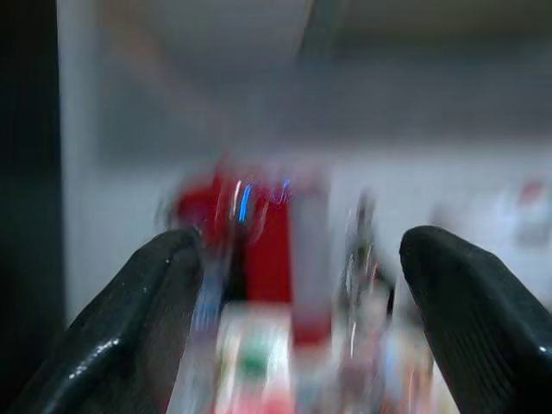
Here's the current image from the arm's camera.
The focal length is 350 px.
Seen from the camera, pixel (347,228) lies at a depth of seventy-seven centimetres.
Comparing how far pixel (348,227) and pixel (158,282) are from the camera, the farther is pixel (348,227).
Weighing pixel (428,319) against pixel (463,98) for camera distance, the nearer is pixel (428,319).
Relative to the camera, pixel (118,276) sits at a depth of seven centimetres.
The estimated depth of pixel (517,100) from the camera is eighty-five centimetres.
